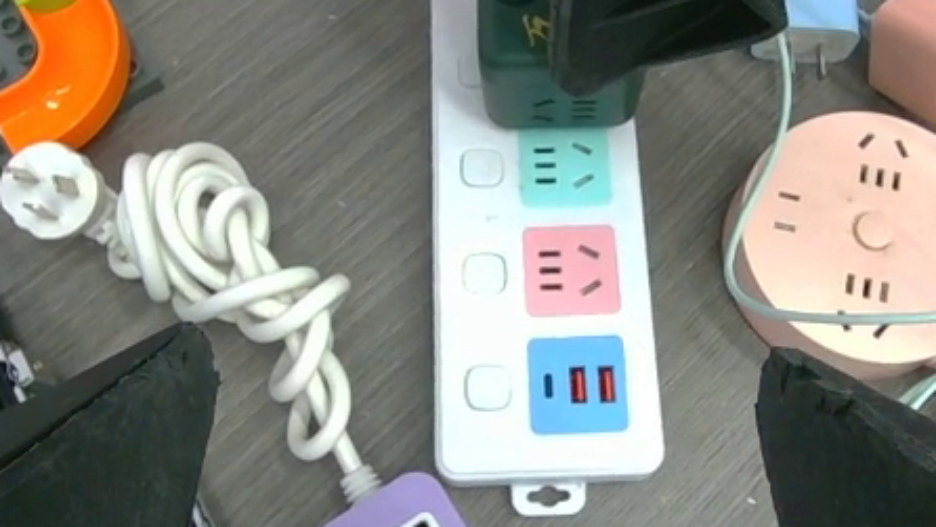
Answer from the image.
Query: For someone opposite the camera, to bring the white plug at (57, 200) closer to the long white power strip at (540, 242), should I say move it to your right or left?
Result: left
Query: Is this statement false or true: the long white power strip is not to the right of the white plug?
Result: false
